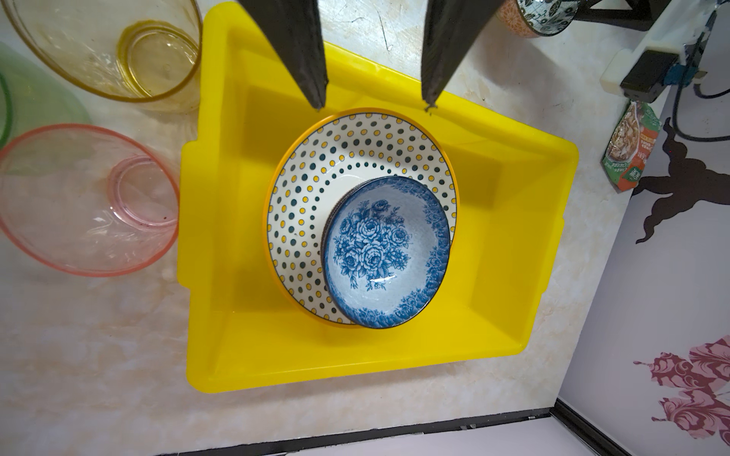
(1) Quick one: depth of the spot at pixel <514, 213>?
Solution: ~34.9 cm.
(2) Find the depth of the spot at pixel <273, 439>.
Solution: ~33.0 cm.
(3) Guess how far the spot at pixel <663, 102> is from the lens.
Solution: ~50.0 cm.
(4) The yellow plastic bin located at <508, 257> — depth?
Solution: ~35.1 cm.
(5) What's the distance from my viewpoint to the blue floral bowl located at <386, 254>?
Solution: ~25.8 cm.
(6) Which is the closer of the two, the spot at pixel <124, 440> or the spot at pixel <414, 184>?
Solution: The spot at pixel <414, 184>.
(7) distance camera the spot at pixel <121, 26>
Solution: ~19.7 cm.
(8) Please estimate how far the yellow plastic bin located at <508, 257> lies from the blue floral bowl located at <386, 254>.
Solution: ~19.4 cm.
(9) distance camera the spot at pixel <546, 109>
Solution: ~39.0 cm.
